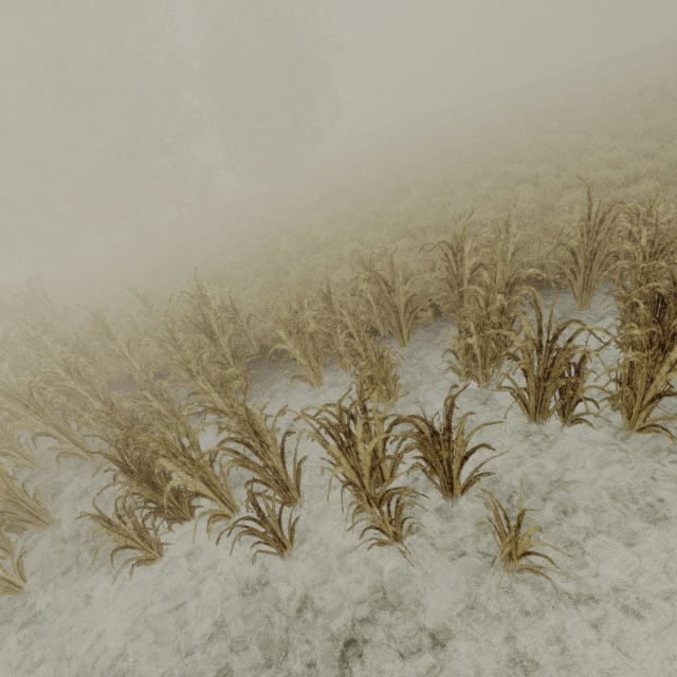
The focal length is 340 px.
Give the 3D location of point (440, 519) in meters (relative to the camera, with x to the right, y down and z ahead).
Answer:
(1.13, 2.01, 3.74)

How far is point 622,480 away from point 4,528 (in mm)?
7572

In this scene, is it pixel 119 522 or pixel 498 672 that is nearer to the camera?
pixel 498 672

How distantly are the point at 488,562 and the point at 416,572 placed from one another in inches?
28.0

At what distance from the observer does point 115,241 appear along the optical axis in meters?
30.9

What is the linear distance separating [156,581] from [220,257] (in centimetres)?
1213

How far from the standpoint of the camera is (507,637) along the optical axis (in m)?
2.88

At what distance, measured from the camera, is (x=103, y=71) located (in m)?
21.3

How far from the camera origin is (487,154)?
1427cm

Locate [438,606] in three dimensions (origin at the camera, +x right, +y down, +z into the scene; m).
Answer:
(0.93, 2.50, 3.16)

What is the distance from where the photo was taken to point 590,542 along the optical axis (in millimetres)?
3232

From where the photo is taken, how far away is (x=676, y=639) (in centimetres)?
262

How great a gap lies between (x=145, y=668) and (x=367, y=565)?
2.44 m

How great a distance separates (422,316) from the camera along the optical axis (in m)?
6.35

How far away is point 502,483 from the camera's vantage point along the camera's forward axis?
3861 millimetres

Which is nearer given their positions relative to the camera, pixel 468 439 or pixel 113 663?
pixel 468 439

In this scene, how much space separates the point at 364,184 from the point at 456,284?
49.0 ft

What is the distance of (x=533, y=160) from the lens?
1235cm

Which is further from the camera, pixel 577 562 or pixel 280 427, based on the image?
pixel 280 427

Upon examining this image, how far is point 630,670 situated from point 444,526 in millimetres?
1610

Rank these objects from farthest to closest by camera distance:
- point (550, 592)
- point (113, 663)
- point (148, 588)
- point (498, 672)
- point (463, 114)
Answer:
1. point (463, 114)
2. point (148, 588)
3. point (113, 663)
4. point (550, 592)
5. point (498, 672)

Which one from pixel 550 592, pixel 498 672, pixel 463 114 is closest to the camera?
pixel 498 672
